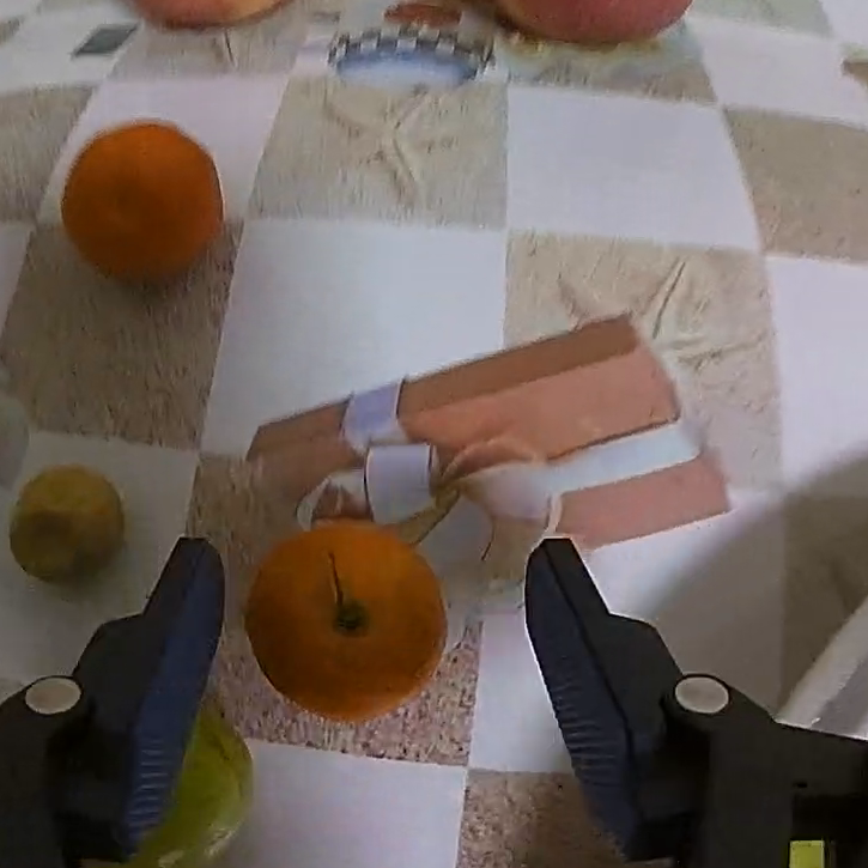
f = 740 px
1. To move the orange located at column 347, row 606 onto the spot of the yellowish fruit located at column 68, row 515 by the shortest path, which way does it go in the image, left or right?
Left.
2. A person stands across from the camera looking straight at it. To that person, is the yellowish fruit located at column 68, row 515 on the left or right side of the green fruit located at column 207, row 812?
Right.
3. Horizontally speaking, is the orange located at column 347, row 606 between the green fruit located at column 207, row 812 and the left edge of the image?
No.
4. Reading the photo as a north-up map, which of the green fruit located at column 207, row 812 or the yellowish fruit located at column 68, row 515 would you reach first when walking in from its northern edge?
The yellowish fruit.
